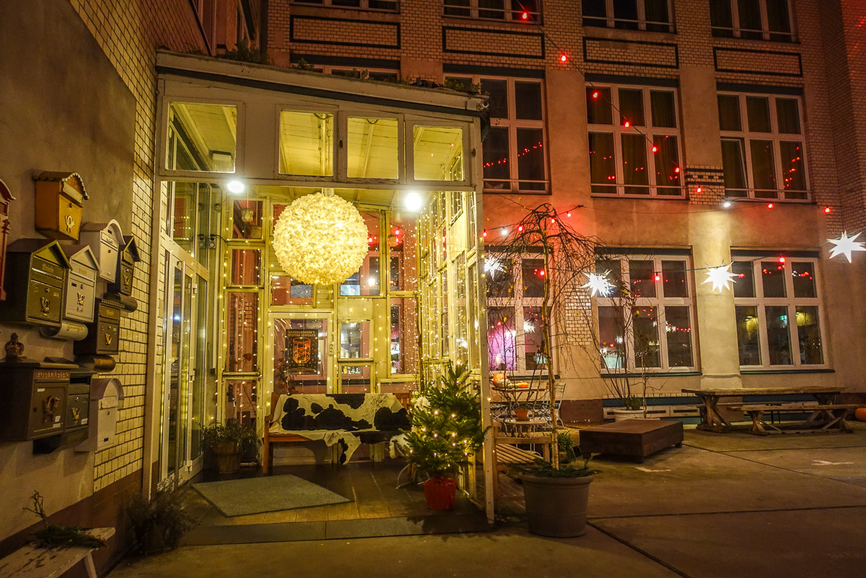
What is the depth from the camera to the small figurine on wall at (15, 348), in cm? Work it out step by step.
Edge pixels: (14, 332), (14, 360)
Physical size across the view ≈ 12.7 cm
Apparent size = 360 - 332 = 28 px
Focal length ≈ 600 px
Depth = focal length × physical size / apparent size = 600 × 12.7 / 28 = 272.1 cm
